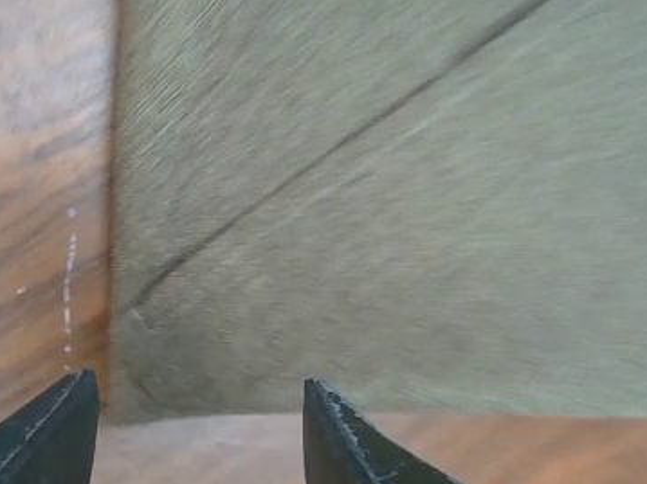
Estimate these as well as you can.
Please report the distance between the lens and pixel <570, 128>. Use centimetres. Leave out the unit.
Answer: 24.3
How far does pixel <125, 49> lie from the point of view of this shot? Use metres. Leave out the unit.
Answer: 0.182
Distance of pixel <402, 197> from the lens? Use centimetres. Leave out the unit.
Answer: 22.1
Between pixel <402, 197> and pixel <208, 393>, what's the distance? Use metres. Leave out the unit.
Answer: 0.084
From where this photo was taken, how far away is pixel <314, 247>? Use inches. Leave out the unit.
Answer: 8.3
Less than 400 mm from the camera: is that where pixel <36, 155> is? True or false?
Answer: true
